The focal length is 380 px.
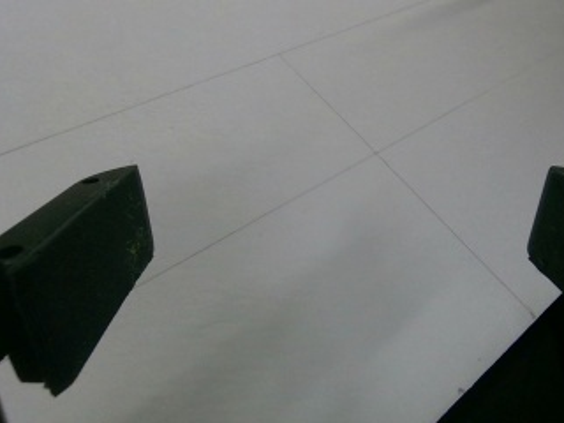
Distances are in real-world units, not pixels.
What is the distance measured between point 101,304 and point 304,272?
0.10 meters

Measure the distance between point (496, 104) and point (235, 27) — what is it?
0.17 metres

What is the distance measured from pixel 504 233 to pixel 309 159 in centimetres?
10.4

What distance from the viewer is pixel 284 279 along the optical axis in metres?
0.16

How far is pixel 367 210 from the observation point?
0.598 feet

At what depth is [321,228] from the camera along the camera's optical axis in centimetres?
17.6

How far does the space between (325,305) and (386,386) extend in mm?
39

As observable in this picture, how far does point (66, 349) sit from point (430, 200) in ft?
0.55

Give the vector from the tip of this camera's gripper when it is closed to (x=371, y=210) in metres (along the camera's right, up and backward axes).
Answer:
(0.029, -0.004, -0.076)

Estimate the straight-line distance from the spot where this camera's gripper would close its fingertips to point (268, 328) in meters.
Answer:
0.07

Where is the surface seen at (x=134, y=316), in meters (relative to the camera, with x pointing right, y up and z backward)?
(-0.056, -0.040, -0.152)

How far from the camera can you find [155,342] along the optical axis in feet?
0.48

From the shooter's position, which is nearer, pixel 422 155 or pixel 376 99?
pixel 422 155

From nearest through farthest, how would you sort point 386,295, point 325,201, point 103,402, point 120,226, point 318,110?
1. point 120,226
2. point 103,402
3. point 386,295
4. point 325,201
5. point 318,110

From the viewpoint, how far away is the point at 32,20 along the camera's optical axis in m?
0.24

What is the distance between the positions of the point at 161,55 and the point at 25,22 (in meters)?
0.08

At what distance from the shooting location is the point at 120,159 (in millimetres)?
190

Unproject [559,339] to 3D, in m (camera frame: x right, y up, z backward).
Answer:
(0.120, -0.055, -0.154)

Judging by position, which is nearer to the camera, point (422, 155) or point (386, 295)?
point (386, 295)

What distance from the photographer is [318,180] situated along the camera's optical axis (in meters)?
0.19

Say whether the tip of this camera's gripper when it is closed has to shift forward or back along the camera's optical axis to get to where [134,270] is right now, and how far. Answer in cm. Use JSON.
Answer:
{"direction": "back", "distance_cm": 2.0}

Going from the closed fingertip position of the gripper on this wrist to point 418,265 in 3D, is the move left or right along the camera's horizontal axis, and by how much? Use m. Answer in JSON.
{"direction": "right", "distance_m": 0.048}

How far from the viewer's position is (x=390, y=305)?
0.16 m

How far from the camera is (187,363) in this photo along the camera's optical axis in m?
0.14

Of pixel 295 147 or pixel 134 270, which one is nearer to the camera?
pixel 134 270

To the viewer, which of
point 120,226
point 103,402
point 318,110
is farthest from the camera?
point 318,110

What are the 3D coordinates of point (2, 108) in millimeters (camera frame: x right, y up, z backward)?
(-138, 51, -201)
